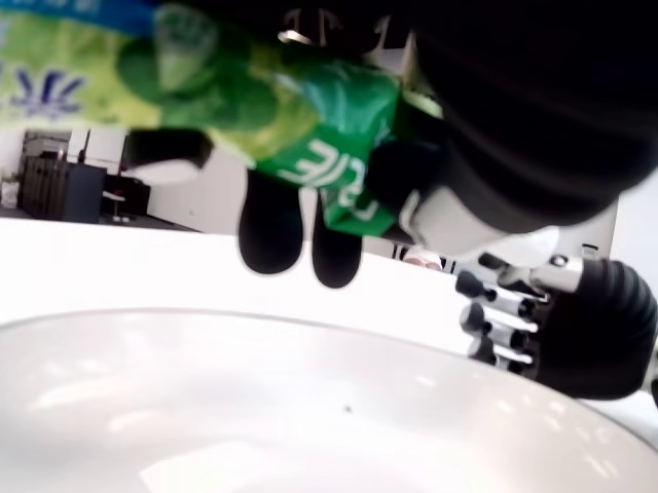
pixel (630, 292) z-depth: 16.1cm.
pixel (579, 293) depth from viewpoint: 17.5cm.
distance between pixel (579, 293) and pixel (630, 292): 2.9cm.
viewer distance to pixel (643, 315): 15.9cm.
